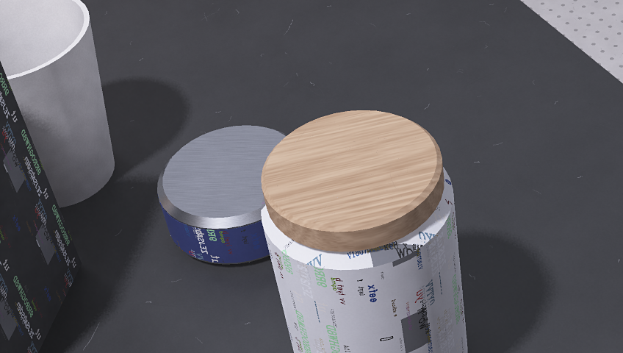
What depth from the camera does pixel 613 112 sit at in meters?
0.668

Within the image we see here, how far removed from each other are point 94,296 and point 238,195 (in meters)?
0.097

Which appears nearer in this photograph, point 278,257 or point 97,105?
point 278,257

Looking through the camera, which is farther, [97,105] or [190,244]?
[97,105]

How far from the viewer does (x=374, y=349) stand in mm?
483

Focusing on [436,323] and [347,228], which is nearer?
[347,228]

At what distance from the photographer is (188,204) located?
0.610 metres

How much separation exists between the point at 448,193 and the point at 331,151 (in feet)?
0.170

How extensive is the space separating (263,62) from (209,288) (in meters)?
0.205

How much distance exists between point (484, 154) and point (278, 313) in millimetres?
160

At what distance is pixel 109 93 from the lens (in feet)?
2.495

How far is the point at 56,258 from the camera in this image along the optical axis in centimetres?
60.9

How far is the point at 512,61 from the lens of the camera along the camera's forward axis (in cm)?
72.1

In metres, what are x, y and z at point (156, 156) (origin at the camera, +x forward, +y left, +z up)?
(0.702, 0.096, 0.012)

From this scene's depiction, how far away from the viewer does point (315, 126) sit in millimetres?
491

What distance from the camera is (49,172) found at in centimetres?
65.6

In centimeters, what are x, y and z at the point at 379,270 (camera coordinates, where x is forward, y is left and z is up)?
(45.2, -2.7, -3.7)
